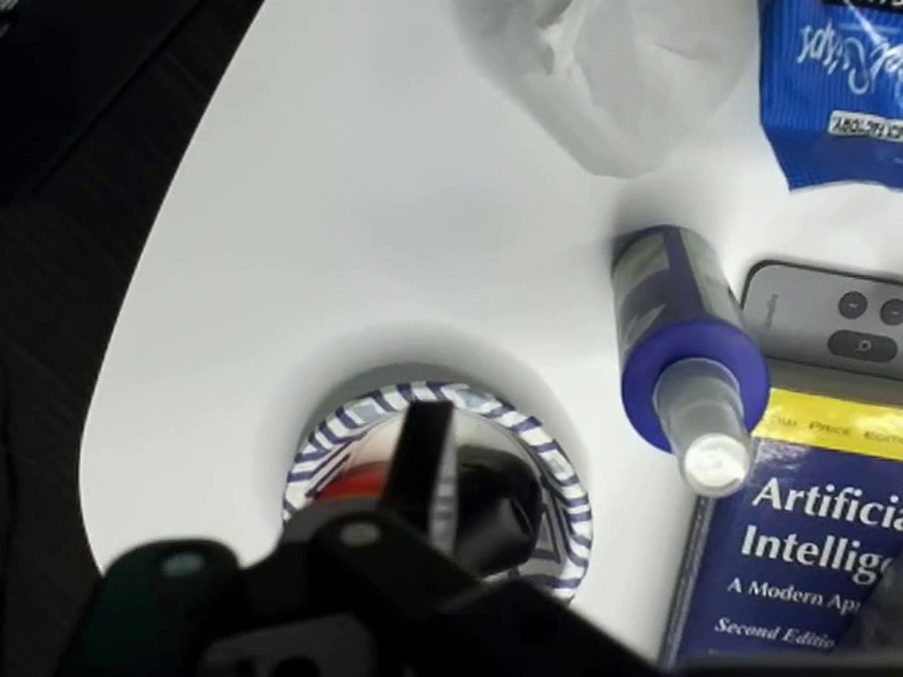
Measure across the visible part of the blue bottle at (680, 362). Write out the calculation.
Physical size ~ 4.7 cm
Edge pixels: (619, 393), (746, 331)
Size in pixels = sqrt((746 - 619)**2 + (393 - 331)**2) = 141 px
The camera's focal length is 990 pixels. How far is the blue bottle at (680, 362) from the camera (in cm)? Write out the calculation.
Distance from the camera = focal length * physical size / size in pixels = 990 * 4.7 / 141 = 33.0 cm
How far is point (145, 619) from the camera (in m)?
0.10
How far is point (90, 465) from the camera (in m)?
0.52
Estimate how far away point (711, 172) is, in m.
0.45
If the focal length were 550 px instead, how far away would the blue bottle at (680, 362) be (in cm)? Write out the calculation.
Distance from the camera = focal length * physical size / size in pixels = 550 * 4.7 / 141 = 18.3 cm
